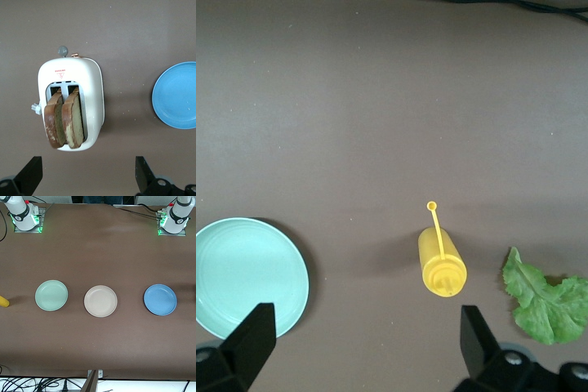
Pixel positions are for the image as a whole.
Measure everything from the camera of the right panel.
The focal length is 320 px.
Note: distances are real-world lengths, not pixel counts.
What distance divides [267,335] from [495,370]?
99mm

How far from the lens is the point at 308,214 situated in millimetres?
479

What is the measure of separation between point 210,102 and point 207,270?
0.842ft

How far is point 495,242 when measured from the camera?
473 millimetres

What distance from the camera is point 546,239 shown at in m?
0.47

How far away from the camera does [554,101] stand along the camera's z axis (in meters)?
0.45

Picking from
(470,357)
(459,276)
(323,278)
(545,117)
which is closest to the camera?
(470,357)

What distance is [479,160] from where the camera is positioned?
459 mm

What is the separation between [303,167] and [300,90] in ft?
0.36

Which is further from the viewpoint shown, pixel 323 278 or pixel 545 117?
pixel 323 278

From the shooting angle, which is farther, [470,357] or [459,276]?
[459,276]

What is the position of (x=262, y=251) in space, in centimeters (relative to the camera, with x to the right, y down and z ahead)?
(-19.8, 8.4, 48.2)

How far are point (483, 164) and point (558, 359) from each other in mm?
331

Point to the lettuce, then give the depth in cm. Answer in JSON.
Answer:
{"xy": [549, 303], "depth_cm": 46.8}

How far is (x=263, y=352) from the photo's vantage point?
0.445 ft

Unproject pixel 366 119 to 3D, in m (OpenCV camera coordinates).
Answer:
(-0.036, -0.111, 0.459)

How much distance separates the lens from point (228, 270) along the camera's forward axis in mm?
488

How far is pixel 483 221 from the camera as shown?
46.9 cm
